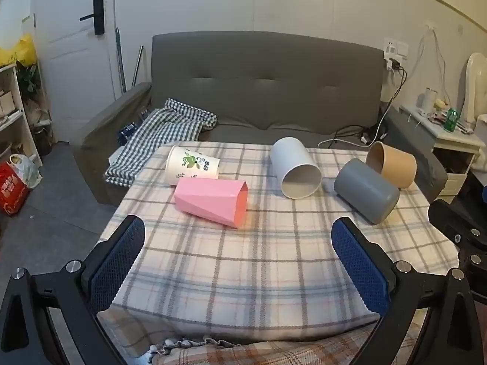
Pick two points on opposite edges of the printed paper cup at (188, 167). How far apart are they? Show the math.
Real size ≈ 8.5 cm
Opposite edges: (165, 165), (217, 170)
Size in pixels = √((217 - 165)² + (170 - 165)²) = 52 px
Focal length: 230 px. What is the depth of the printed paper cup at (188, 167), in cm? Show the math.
Depth = focal length · real size / size in pixels = 230 · 8.5 / 52 = 37.6 cm
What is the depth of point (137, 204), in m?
0.349
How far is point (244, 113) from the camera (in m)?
1.070
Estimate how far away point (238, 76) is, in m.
1.016
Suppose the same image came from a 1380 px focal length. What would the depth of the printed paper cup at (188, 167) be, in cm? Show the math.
Depth = focal length · real size / size in pixels = 1380 · 8.5 / 52 = 225.6 cm
